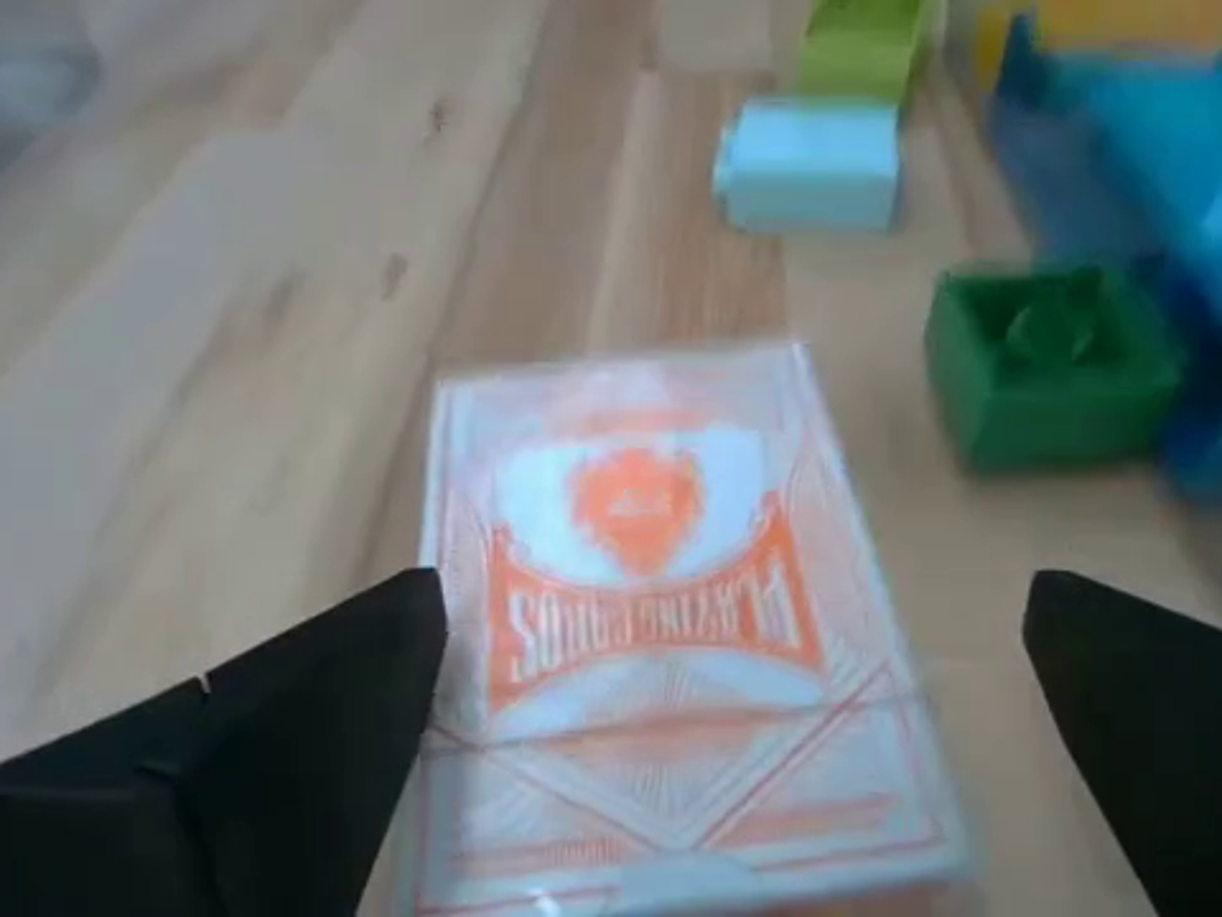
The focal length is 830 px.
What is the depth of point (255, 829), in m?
0.066
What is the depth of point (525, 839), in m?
0.095
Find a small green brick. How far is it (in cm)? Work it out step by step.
Position in the image: (1052, 355)
Opposite edges: (1048, 270), (1059, 463)
Span in the image = √((1059 − 1048)² + (463 − 270)²) = 193 px
Real span ≈ 3.6 cm
Depth = focal length × real span ÷ span in the image = 830 × 3.6 ÷ 193 = 15.5 cm
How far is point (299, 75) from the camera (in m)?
0.276
